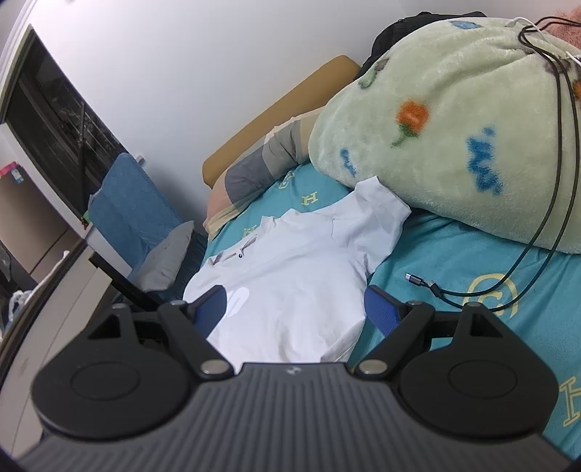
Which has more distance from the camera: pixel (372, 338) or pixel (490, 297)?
Pixel (372, 338).

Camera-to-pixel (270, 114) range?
Approximately 107.3 centimetres.

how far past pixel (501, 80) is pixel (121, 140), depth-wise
Approximately 104.9 centimetres.

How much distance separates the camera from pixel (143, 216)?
Approximately 124.2 centimetres.

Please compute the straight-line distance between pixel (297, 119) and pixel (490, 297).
Approximately 76.3 centimetres.

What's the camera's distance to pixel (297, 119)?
Approximately 82.7 centimetres.

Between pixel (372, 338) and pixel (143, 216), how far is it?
Approximately 131.1 centimetres.

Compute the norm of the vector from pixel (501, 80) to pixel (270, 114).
Approximately 100.5 centimetres.

